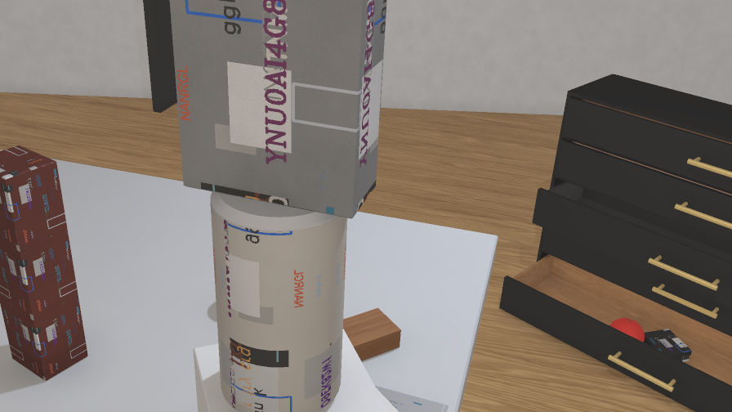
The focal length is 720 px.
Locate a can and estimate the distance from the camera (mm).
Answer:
(278, 304), 339 mm

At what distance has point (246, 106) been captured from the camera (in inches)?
12.40

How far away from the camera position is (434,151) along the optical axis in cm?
270.1

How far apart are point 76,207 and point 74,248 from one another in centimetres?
9.3

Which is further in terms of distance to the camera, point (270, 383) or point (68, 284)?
point (68, 284)

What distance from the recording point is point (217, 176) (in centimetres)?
33.6

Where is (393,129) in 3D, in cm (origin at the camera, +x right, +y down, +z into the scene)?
(10.9, -30.4, 288.1)

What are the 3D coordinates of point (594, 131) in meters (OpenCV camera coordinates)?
(0.522, -0.171, 1.656)

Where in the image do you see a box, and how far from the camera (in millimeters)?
(37, 266), 516 millimeters

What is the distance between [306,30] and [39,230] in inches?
12.28

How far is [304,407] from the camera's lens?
373 millimetres

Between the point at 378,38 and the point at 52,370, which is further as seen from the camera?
the point at 52,370

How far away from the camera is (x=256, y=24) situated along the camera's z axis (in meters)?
0.297

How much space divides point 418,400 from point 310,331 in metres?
0.201

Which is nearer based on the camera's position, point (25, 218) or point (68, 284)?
point (25, 218)

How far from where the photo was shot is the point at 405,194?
7.782 ft

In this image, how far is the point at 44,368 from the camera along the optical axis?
54.9 centimetres

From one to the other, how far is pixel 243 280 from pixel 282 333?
33 millimetres

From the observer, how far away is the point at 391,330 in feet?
1.974
